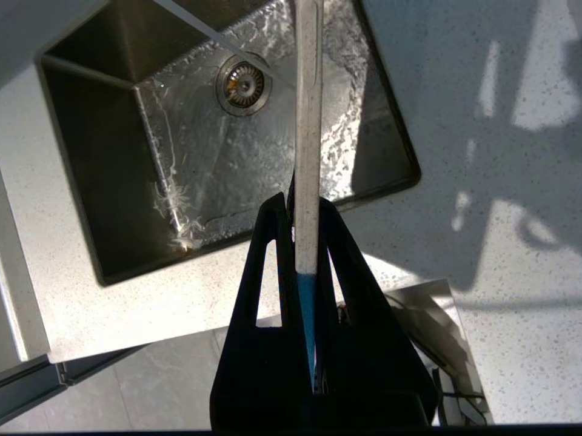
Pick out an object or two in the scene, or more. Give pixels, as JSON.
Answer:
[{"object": "board", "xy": [307, 122]}]

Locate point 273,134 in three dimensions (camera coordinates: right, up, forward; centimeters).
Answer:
(-3.5, 15.8, 74.4)

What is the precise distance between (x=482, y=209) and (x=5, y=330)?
787 millimetres

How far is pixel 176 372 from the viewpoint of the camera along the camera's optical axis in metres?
1.55

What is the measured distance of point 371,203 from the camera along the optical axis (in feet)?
1.41

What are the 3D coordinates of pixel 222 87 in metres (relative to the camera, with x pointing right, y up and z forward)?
(-0.141, 0.264, 0.780)

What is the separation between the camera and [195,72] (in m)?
0.80

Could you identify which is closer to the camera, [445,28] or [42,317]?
[445,28]

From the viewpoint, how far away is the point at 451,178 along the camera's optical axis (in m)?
0.40

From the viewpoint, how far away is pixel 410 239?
41.9cm

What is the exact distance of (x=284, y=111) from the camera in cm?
73.2

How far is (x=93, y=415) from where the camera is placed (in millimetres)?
1719

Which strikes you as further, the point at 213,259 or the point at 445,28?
the point at 213,259

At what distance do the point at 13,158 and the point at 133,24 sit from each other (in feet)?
1.13

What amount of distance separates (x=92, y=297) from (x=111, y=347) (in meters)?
0.09

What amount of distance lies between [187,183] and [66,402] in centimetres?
161.5

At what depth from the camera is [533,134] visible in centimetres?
37.8
